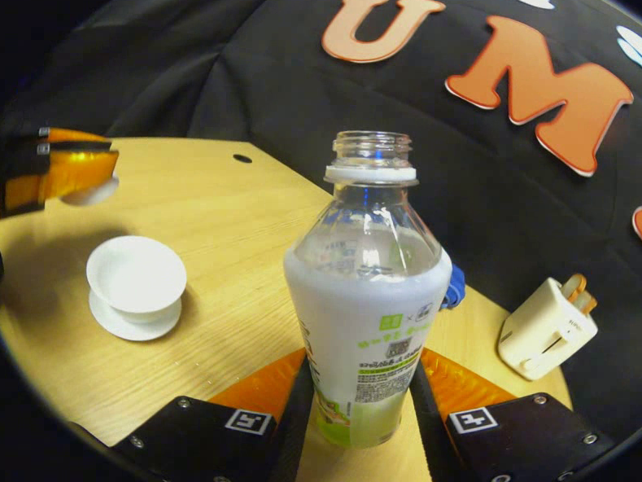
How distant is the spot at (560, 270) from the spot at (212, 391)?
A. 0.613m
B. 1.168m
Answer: A
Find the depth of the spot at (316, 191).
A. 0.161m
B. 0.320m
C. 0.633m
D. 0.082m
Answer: C
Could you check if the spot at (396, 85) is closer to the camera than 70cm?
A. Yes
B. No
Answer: A
